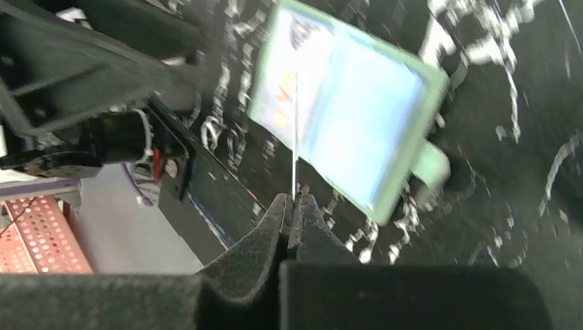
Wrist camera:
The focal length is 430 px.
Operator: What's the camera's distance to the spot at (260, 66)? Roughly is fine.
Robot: 36 centimetres.
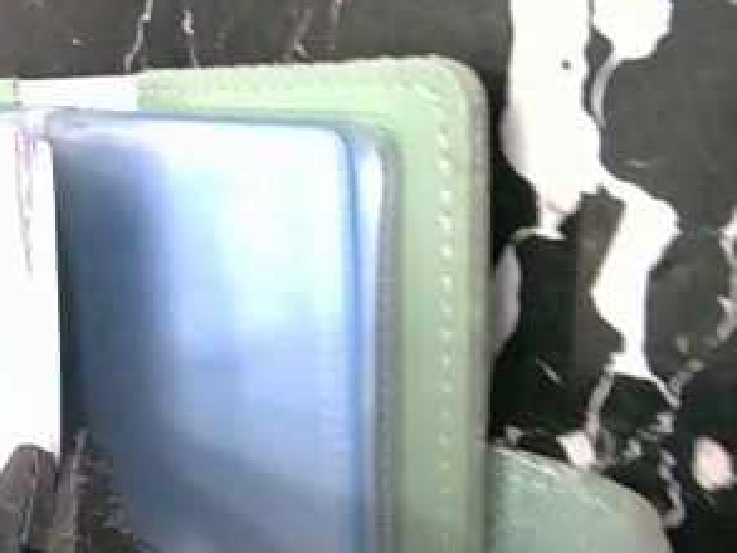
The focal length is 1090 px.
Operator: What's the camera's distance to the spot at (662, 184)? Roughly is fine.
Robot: 11 centimetres.
